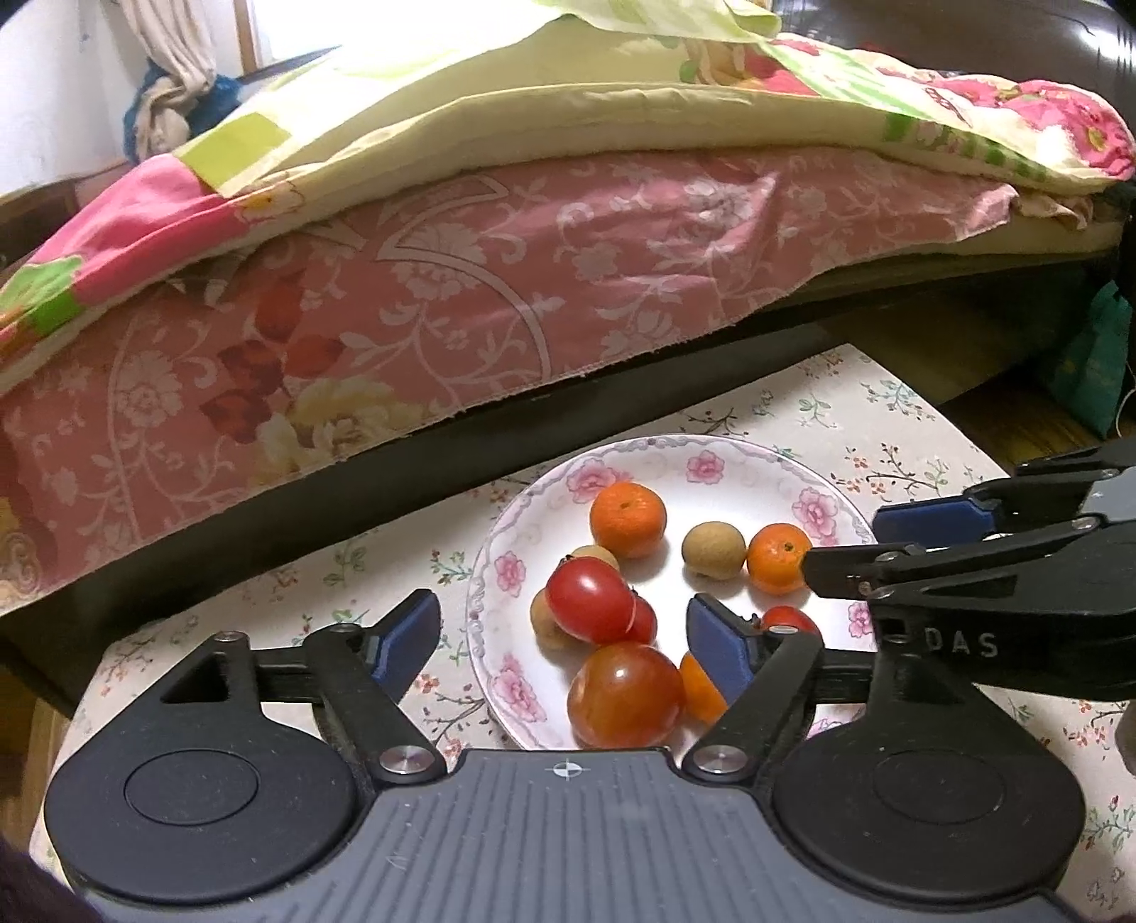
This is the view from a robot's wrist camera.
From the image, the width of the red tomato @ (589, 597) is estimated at three centimetres.
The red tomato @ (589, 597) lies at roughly nineteen centimetres from the camera.
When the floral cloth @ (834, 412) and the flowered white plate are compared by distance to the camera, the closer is the flowered white plate.
